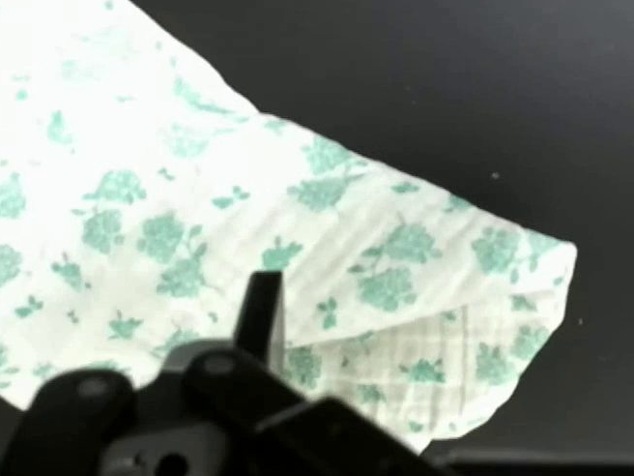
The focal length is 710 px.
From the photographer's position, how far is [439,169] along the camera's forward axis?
23.4 centimetres

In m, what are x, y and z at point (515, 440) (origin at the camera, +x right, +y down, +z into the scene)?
(0.073, 0.074, 0.259)

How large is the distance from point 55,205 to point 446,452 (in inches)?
6.35

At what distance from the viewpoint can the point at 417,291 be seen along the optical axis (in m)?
0.21

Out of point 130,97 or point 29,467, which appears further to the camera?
point 130,97

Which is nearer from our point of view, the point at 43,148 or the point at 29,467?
the point at 29,467

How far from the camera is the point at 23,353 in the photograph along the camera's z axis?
0.764 ft

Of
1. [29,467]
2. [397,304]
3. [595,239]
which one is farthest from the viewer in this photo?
[595,239]

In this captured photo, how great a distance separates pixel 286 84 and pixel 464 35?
59 millimetres

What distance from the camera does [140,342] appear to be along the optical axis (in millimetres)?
229

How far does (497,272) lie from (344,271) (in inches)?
1.79

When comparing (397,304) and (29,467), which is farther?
(397,304)

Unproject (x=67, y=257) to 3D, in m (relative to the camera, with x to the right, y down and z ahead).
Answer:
(-0.078, 0.006, 0.227)

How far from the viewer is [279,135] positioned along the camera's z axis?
0.716 ft

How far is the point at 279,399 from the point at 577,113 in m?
0.16

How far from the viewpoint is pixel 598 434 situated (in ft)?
0.83

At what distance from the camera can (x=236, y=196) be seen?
21.3cm

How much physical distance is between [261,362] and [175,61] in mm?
133

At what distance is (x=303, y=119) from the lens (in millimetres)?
234

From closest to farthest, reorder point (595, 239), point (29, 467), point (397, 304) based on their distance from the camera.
point (29, 467)
point (397, 304)
point (595, 239)

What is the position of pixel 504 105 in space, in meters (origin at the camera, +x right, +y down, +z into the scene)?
(0.061, -0.042, 0.225)

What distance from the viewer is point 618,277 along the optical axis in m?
0.24

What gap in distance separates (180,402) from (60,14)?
0.14m
